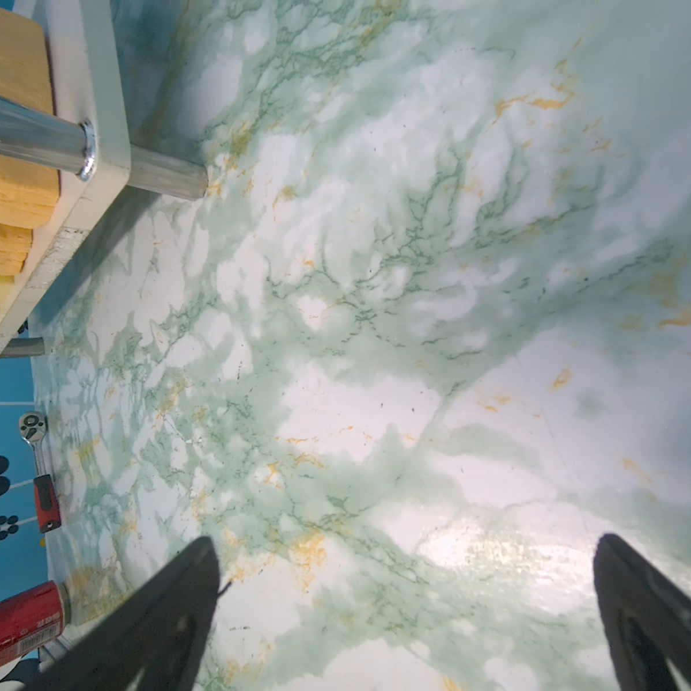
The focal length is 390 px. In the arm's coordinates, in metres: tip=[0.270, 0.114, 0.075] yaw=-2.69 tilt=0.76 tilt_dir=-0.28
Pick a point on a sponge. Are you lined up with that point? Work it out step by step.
Sponge: at (14, 188)
Spot straight below the gripper: (499, 477)
Gap right in the image ≈ -0.270 m
Gap up in the image ≈ 0.137 m
Image right, in the arm's axes = (cos(yaw), sin(yaw)) = (cos(-2.69), sin(-2.69)) = (-0.900, -0.436)
Image up, in the arm's axes = (-sin(yaw), cos(yaw)) = (0.436, -0.900)
Move = gap right × image right + gap up × image up = -0.270 × (-0.900, -0.436) + 0.137 × (0.436, -0.900) = (0.303, -0.006) m
New position = tip + move = (0.270, 0.114) + (0.303, -0.006) = (0.573, 0.108) m
Distance to move = √(0.303² + (-0.006)²) = 0.303 m
Lined up (within 0.02 m)? 0.303 ≥ 0.02, so no
